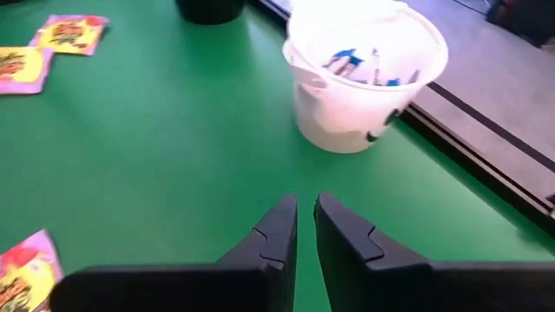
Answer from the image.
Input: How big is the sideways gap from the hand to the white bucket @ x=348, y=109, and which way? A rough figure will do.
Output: 5 cm right.
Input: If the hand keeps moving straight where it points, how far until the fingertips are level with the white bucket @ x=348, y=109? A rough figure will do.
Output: About 15 cm.
